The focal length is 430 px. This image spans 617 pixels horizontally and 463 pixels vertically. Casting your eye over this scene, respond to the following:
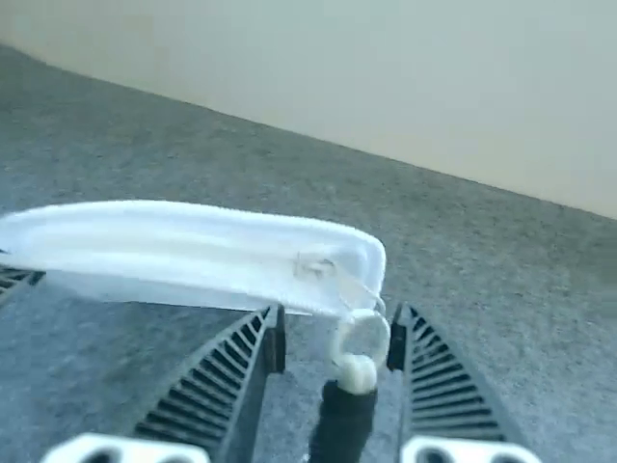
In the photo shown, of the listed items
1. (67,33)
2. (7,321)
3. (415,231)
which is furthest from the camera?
(67,33)

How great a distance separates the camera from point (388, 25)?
1.412 ft

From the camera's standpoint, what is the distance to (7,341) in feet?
0.922

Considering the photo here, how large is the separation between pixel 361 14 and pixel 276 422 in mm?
377

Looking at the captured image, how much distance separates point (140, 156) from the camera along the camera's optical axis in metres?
0.458

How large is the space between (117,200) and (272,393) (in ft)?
0.793

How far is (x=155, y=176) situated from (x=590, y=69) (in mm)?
425

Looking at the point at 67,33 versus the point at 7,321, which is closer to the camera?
the point at 7,321

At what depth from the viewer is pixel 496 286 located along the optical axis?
14.47 inches

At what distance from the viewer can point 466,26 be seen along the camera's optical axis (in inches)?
16.16

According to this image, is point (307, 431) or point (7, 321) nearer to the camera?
point (307, 431)

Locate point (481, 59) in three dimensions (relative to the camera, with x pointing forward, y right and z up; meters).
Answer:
(0.423, 0.156, 0.167)

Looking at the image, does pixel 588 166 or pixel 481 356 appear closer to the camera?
pixel 481 356

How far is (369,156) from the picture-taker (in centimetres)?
51.1

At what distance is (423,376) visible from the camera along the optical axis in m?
0.096

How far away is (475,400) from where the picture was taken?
0.292 feet

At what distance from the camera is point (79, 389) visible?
263 mm

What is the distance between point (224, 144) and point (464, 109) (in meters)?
0.265

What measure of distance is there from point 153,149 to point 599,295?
455mm

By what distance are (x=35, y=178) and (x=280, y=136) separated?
0.255m

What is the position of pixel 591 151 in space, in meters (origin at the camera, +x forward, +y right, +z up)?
(0.441, 0.274, 0.081)

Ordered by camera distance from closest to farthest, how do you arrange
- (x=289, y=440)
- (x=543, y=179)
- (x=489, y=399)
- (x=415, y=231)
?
(x=489, y=399) → (x=289, y=440) → (x=415, y=231) → (x=543, y=179)

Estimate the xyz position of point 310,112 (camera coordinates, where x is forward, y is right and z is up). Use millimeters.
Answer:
(513, -11, 141)
